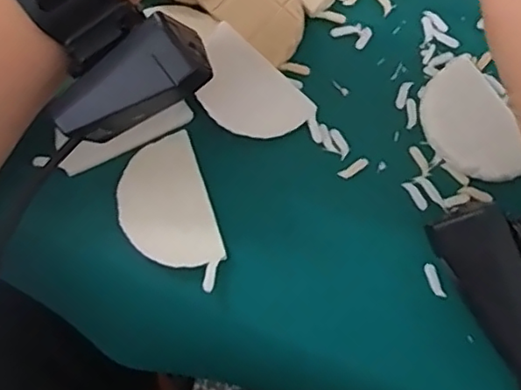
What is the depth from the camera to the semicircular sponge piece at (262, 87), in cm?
31.2
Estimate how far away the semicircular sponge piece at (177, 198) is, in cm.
29.6
